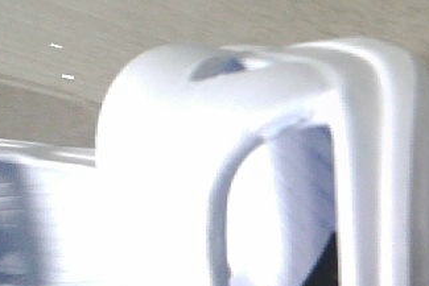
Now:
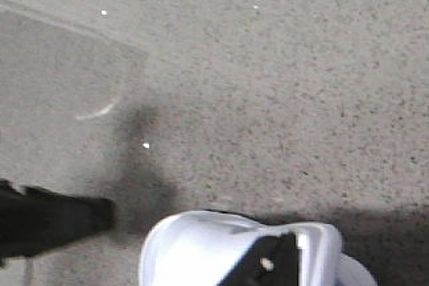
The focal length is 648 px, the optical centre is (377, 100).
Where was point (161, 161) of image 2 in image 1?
hidden
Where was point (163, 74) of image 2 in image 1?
hidden
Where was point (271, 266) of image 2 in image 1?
on the gripper
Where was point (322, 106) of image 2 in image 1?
hidden
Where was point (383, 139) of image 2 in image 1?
hidden
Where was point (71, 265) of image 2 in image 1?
out of view
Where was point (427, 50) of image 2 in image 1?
hidden
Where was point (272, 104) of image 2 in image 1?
hidden
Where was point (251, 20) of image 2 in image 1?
hidden
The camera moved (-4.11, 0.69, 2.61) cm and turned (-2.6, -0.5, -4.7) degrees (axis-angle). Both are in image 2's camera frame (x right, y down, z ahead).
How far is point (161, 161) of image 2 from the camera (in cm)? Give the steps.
Same point in image 1: hidden, so can't triangulate
Depth ≈ 56.9 cm
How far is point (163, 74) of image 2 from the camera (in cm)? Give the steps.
Same point in image 1: hidden, so can't triangulate
Depth ≈ 61.1 cm
